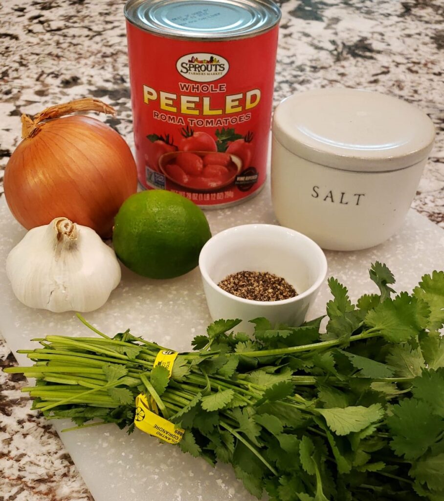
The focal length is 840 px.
> From the camera, how far is the lime?
About 531 mm
> From the camera, how far is the salt cellar lid near x=354, y=130?
About 546 mm
> From the camera, how far is the small white bowl?
About 551 mm
> From the camera, how far is the ground black pepper?
About 536 mm
